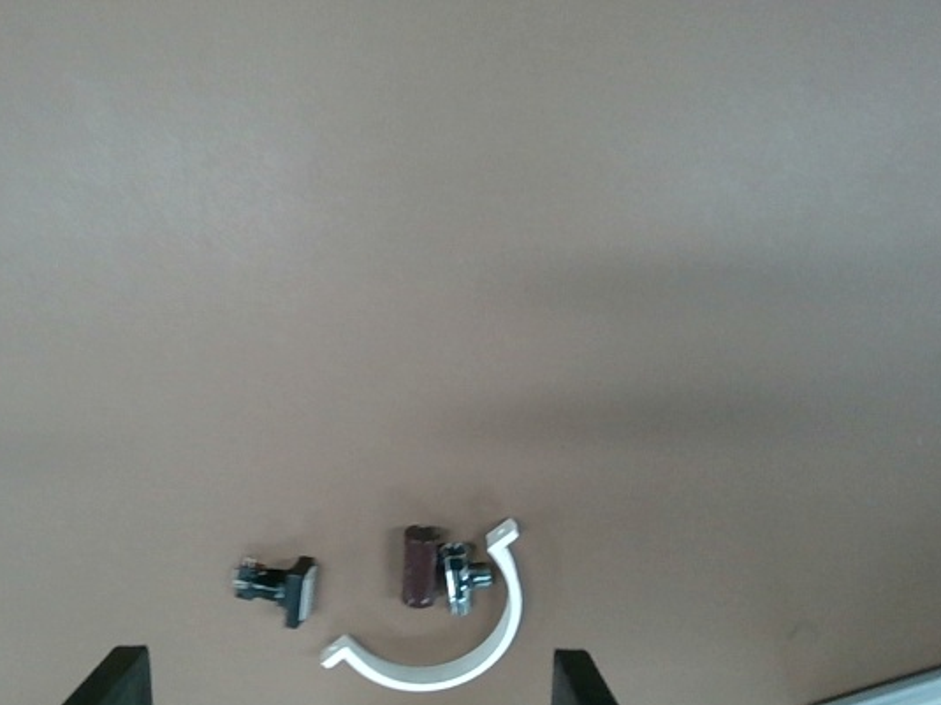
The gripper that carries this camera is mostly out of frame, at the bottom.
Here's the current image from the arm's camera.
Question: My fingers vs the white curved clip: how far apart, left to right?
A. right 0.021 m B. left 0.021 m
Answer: A

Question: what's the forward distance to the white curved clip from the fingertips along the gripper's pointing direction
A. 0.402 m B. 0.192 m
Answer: A

